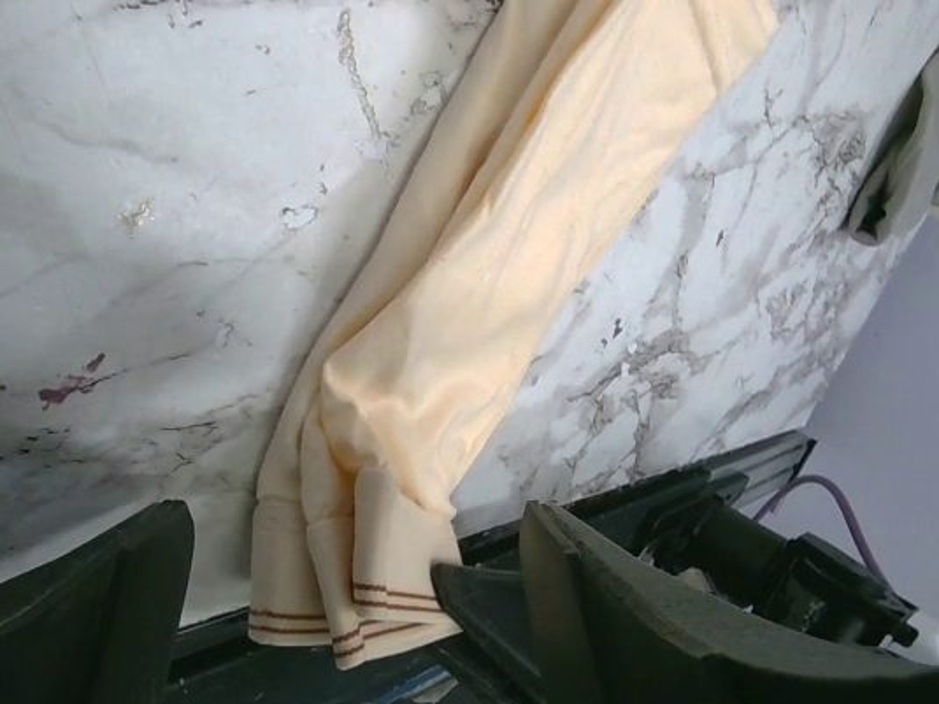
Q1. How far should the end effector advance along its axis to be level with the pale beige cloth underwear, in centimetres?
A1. Roughly 8.6 cm.

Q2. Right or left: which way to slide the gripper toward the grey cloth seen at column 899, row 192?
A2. Right for the grey cloth.

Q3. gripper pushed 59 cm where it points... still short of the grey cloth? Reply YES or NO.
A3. NO

